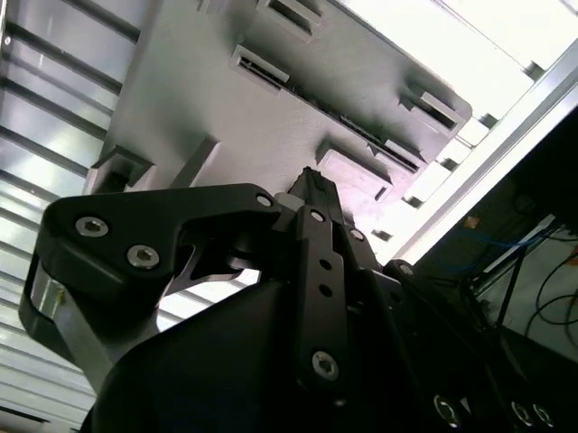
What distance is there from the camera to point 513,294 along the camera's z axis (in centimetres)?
126.4

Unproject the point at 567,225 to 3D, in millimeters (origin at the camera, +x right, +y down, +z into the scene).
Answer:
(724, 32, 915)

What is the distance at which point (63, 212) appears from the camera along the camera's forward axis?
2.99 inches

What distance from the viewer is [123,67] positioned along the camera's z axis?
243 mm

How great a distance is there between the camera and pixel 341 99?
24.3 centimetres

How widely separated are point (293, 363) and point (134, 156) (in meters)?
0.245

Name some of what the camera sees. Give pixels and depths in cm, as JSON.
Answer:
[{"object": "dark strip", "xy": [361, 134], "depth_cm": 24.4}]

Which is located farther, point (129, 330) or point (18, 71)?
point (18, 71)

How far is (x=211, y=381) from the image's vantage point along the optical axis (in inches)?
2.41

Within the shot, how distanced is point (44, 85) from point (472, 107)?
0.301 m

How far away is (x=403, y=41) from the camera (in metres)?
0.226

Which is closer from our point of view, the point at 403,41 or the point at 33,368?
the point at 403,41

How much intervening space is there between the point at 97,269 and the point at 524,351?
1.689 meters

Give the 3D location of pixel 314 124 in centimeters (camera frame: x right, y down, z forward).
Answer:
(1.9, -6.3, 25.3)

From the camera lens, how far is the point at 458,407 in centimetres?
6.9

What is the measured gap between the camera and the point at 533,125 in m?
0.252

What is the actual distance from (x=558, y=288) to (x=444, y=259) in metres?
0.407

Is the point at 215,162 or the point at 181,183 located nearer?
the point at 181,183
